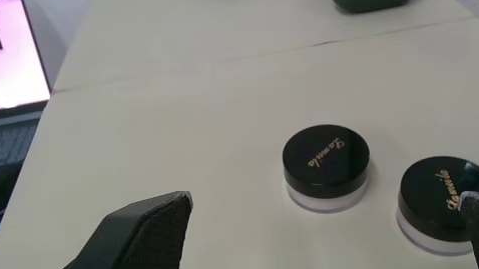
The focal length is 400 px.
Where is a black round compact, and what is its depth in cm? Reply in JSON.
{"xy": [326, 157], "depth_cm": 23.2}
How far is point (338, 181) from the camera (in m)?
0.219
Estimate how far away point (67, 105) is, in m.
0.342
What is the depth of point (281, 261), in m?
0.213
